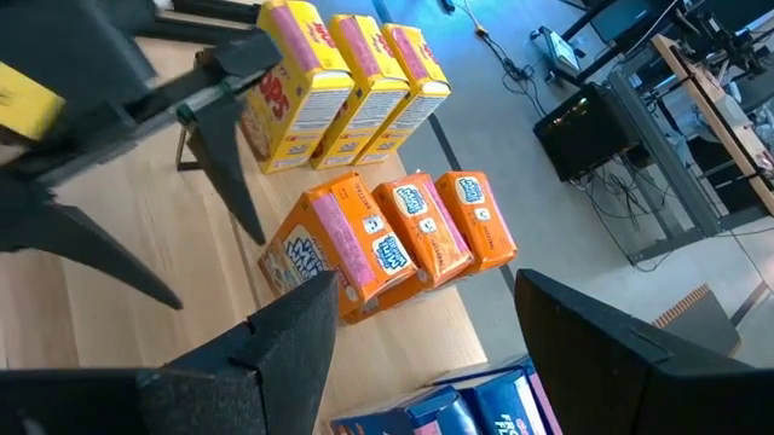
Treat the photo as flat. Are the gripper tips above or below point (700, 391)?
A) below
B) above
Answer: B
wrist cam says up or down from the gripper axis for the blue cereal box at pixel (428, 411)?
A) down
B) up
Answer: A
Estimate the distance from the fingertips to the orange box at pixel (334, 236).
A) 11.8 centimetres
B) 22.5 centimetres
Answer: A
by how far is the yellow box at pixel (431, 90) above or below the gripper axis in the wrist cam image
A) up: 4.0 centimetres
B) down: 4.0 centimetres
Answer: A
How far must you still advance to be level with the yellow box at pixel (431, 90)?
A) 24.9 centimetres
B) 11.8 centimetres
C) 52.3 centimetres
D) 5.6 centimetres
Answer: A
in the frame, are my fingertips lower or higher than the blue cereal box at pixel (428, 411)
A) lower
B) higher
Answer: B
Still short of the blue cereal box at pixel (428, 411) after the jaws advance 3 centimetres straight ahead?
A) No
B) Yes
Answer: B
